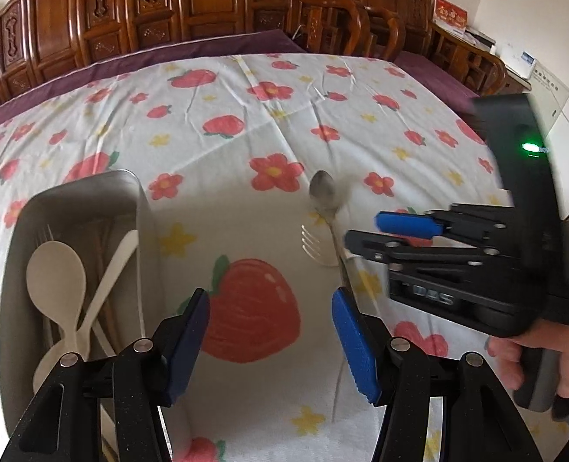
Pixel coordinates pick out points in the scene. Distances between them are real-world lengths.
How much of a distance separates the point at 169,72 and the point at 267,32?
72.4cm

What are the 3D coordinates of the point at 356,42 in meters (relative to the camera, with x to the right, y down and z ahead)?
(0.197, -0.493, 0.554)

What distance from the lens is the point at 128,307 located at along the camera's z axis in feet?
0.553

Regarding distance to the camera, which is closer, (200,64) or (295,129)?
(295,129)

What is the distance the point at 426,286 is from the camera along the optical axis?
115 millimetres

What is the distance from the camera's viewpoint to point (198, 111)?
0.314 metres

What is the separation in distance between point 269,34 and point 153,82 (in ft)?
2.436

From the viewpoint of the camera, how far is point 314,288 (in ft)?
0.646

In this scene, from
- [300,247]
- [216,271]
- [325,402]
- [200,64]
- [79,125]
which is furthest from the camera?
[200,64]

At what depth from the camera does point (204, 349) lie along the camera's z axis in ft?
0.530

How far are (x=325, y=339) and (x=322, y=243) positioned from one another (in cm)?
7.9

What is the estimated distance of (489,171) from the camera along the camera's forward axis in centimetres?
33.0

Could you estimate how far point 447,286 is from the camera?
4.21 inches

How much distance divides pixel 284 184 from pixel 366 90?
295mm

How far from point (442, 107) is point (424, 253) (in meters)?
0.470

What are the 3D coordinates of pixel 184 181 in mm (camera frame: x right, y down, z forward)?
(-96, -47, 242)

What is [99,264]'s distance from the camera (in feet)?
0.594

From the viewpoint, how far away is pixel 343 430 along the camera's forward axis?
139mm

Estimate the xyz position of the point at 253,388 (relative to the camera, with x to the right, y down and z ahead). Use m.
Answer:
(-0.019, 0.102, 0.151)

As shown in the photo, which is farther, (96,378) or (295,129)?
(295,129)

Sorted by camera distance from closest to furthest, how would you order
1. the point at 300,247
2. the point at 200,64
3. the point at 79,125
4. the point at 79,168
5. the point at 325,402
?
the point at 325,402
the point at 300,247
the point at 79,168
the point at 79,125
the point at 200,64

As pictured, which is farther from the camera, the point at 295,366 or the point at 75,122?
the point at 75,122

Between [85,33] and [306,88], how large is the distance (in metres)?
1.043
